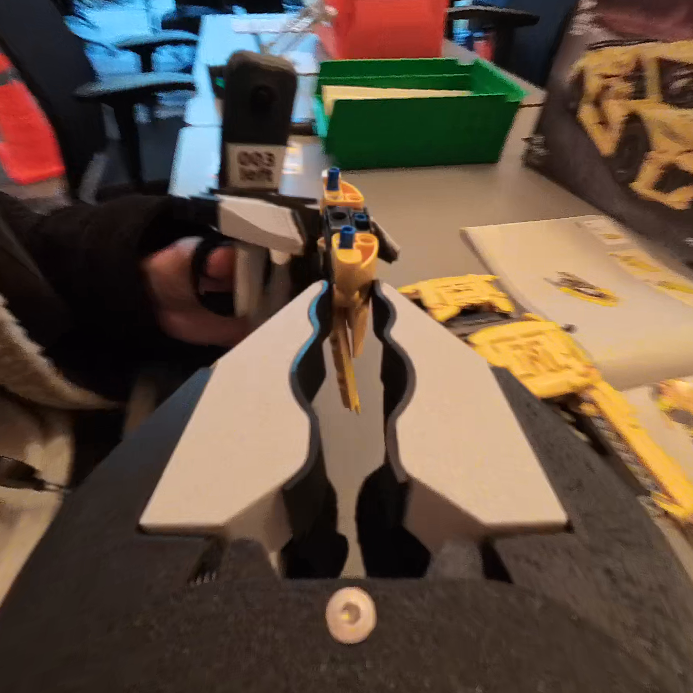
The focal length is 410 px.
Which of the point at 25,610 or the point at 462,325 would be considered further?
the point at 462,325

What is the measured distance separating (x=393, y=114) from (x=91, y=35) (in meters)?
4.400

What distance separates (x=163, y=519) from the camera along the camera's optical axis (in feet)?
0.217

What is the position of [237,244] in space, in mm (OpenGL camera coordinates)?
(-53, 50, -201)

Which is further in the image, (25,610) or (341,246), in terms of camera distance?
(341,246)

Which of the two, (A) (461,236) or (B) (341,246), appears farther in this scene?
(A) (461,236)

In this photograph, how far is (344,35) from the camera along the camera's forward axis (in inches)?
37.81

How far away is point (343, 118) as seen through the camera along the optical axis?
552 millimetres

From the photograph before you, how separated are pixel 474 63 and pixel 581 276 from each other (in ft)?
1.613

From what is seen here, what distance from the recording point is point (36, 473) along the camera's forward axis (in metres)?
0.263

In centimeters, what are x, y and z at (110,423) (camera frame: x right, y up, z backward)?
(-18.5, -5.9, -33.4)

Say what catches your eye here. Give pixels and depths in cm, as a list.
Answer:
- open instruction booklet (612,301): 39.4 cm
- yellow sub-assembly (349,306): 14.0 cm
- part-built yellow car (532,354): 27.3 cm
- bench (425,210): 53.5 cm
- green bin (414,125): 57.3 cm

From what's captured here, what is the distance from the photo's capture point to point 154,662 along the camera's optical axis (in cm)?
4.8

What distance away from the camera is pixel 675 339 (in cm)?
34.0

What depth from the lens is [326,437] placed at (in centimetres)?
30.7

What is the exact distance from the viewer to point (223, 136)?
10.36 inches

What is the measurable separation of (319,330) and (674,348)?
0.359 m

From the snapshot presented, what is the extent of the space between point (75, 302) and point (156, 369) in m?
0.075
